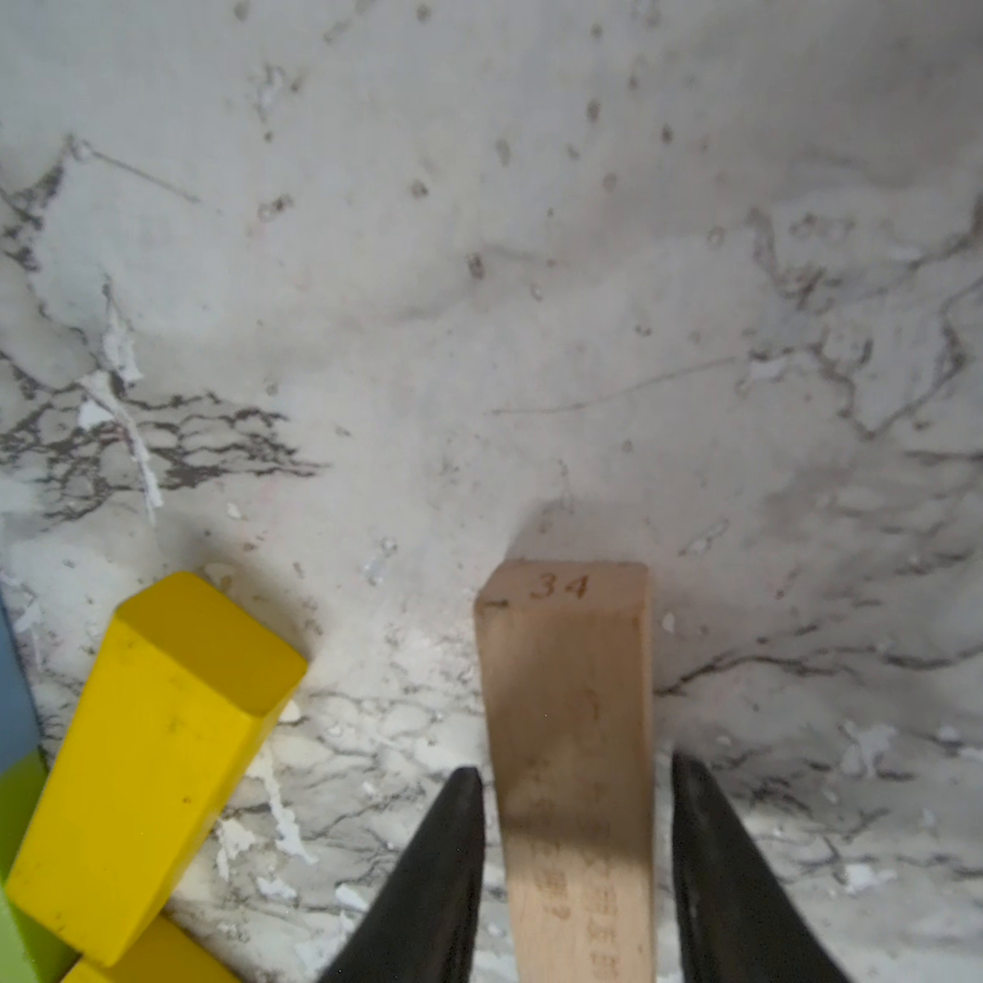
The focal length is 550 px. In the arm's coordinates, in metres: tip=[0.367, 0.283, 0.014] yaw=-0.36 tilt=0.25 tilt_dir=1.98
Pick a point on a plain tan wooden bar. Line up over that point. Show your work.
Plain tan wooden bar: at (568, 681)
Spot straight below the gripper: (566, 802)
Offset right in the picture ≈ 0.002 m
Offset up in the picture ≈ 0.029 m
Picture right, in the arm's axes = (cos(yaw), sin(yaw)) = (cos(-0.36), sin(-0.36)) = (0.936, -0.352)
Picture up, in the arm's axes = (-sin(yaw), cos(yaw)) = (0.352, 0.936)
Move = offset right × picture right + offset up × picture up = 0.002 × (0.936, -0.352) + 0.029 × (0.352, 0.936) = (0.012, 0.026) m
New position = tip + move = (0.367, 0.283) + (0.012, 0.026) = (0.379, 0.309) m
Length of the move = √(0.012² + 0.026²) = 0.029 m
Already lined up (within 0.02 m)? 0.029 ≥ 0.02, so no
